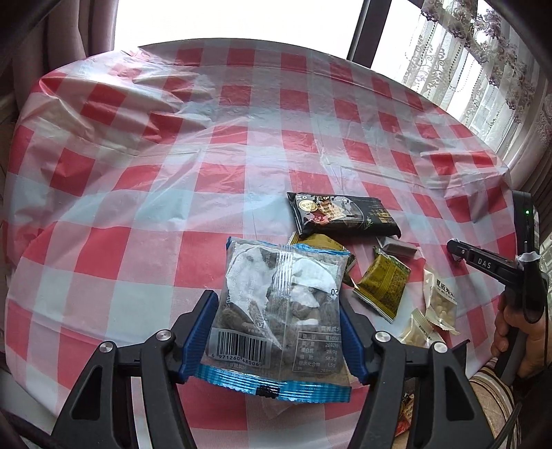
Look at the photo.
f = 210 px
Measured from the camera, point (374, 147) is three hundred forty-seven millimetres away.
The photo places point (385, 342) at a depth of sixty-eight millimetres.
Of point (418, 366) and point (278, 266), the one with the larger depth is point (278, 266).
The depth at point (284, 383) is eighty millimetres.
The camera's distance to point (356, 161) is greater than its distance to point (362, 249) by one hundred eight millimetres.
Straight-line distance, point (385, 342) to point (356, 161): three hundred seventeen millimetres.
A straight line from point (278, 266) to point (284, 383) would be sixty-one millimetres long.
